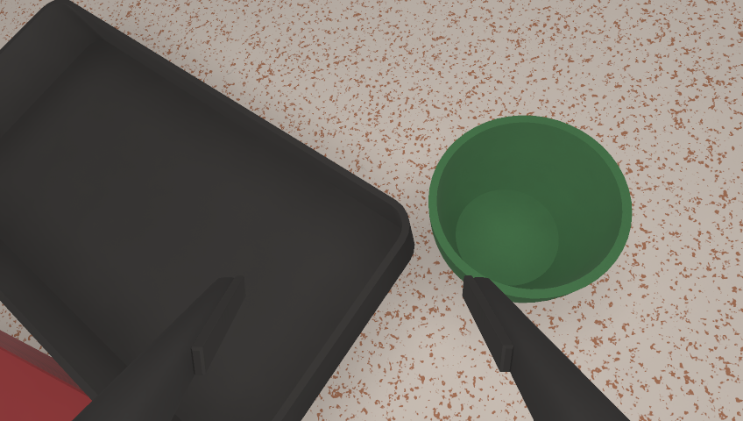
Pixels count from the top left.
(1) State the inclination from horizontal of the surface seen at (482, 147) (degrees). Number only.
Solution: 87
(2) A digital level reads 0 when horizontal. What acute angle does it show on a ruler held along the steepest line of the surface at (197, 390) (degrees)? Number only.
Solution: 0
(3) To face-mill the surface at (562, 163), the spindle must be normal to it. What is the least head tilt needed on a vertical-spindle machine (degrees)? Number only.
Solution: 84
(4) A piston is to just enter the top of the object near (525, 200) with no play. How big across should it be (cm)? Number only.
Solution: 7.8
